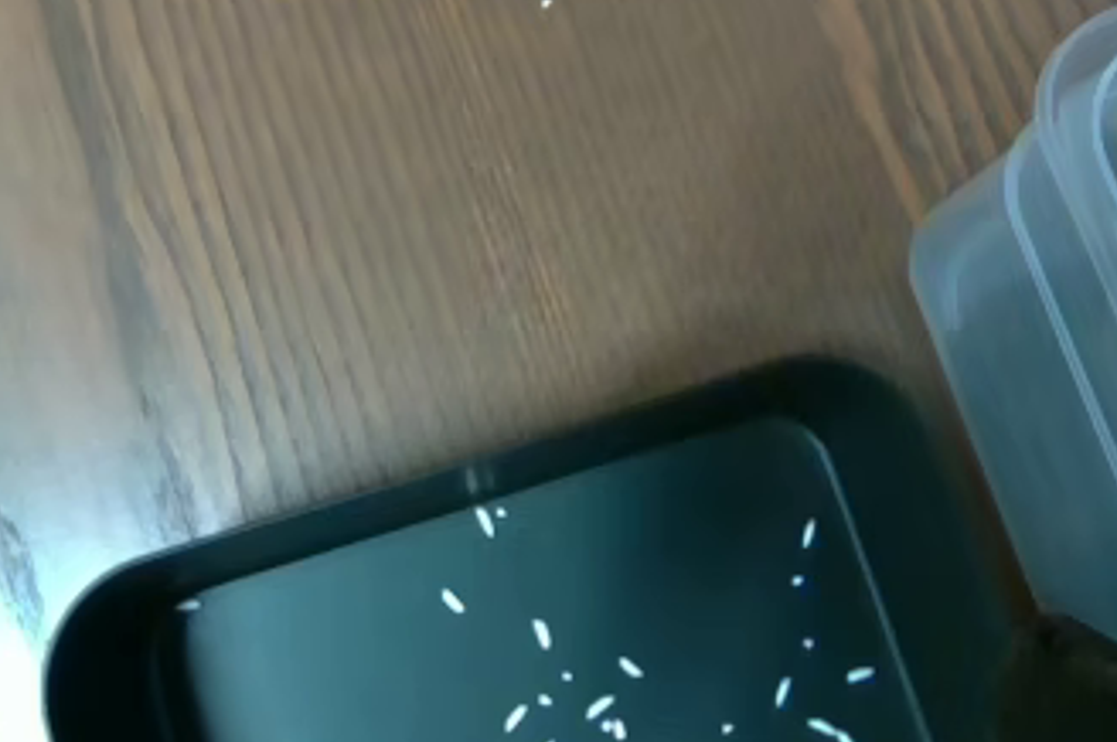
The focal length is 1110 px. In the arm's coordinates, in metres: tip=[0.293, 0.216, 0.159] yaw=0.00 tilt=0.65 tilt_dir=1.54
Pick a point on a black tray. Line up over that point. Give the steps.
Black tray: at (297, 665)
Where the gripper would land: (451, 577)
Offset right in the image ≈ -0.036 m
Offset up in the image ≈ -0.020 m
Image right, in the arm's axes = (cos(yaw), sin(yaw)) = (cos(0.00), sin(0.00)) = (1.000, 0.000)
Image up, in the arm's axes = (-sin(yaw), cos(yaw)) = (0.000, 1.000)
Move = offset right × image right + offset up × image up = -0.036 × (1.000, 0.000) + (-0.020) × (0.000, 1.000) = (-0.036, -0.020) m
Target = tip + move = (0.293, 0.216) + (-0.036, -0.020) = (0.257, 0.196) m
Length of the move = √((-0.036)² + (-0.020)²) = 0.041 m
Lined up to begin with (within 0.02 m)? 0.041 ≥ 0.02, so no
